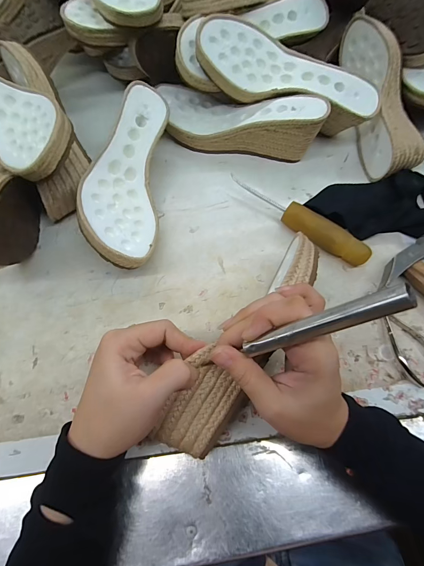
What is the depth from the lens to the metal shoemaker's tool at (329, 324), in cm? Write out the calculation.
Edges: (241, 349), (413, 293)
Actual span across the view ≈ 9.9 cm
Span in pixels = √((413 − 241)² + (349 − 293)²) = 181 px
Focal length ≈ 300 px
Depth = focal length × actual span ÷ span in pixels = 300 × 9.9 ÷ 181 = 16.4 cm
